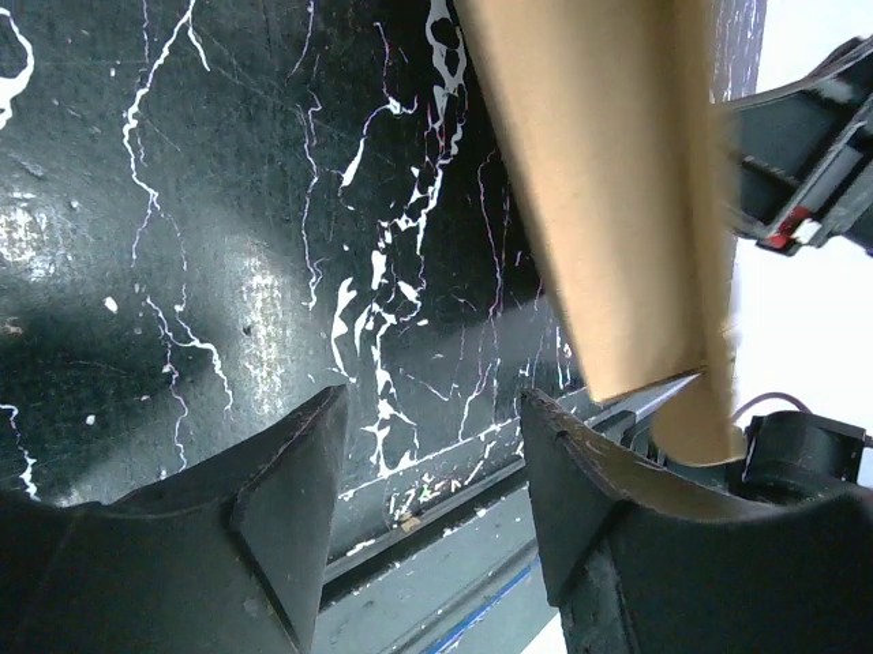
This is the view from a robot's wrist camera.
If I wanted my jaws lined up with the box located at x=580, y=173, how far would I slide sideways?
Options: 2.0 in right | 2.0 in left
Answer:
2.0 in right
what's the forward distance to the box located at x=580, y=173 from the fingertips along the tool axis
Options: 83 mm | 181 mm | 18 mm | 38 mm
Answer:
83 mm
